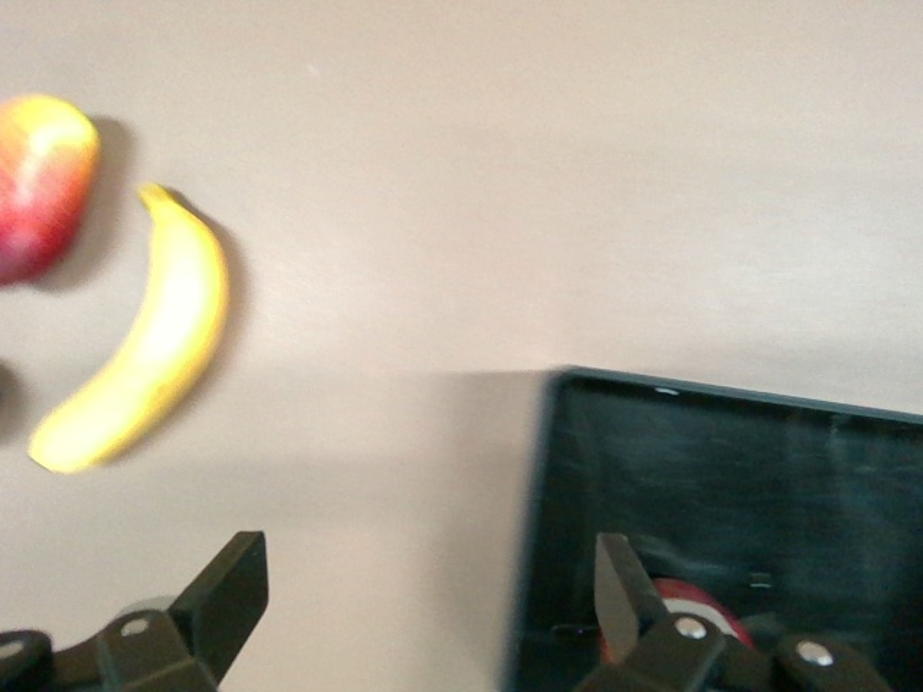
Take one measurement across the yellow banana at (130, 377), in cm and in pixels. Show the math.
Physical size: about 16.8 cm
Opposite edges: (91, 467), (200, 219)
Apparent size = sqrt((200 - 91)^2 + (467 - 219)^2) = 271 px
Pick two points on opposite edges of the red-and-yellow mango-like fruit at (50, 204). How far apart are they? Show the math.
Physical size: about 9.8 cm
Opposite edges: (50, 97), (50, 267)
Apparent size = 267 - 97 = 170 px
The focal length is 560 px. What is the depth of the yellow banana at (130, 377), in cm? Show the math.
Depth = focal length * physical size / apparent size = 560 * 16.8 / 271 = 34.7 cm
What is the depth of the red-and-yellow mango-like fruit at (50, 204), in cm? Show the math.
Depth = focal length * physical size / apparent size = 560 * 9.8 / 170 = 32.3 cm
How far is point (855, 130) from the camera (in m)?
0.326
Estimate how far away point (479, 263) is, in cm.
34.5
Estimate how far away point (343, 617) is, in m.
0.365
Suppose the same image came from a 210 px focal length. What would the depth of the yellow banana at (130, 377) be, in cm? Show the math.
Depth = focal length * physical size / apparent size = 210 * 16.8 / 271 = 13.0 cm
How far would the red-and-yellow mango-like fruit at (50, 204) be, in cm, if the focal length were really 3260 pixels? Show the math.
Depth = focal length * physical size / apparent size = 3260 * 9.8 / 170 = 187.9 cm
